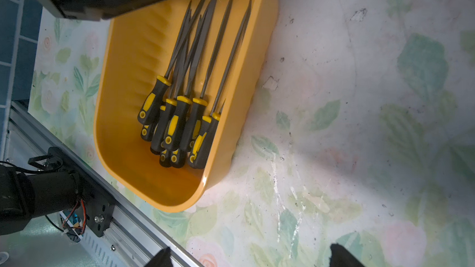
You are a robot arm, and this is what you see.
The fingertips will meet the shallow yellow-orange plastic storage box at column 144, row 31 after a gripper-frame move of 0.116 m left, 0.099 m up and 0.182 m forward.
